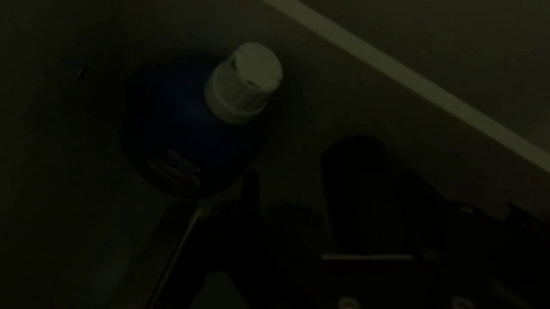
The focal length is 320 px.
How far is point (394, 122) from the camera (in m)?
0.140
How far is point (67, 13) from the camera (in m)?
0.120
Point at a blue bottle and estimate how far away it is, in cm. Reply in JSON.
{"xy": [193, 135], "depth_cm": 13.7}
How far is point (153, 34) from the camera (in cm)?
14.7
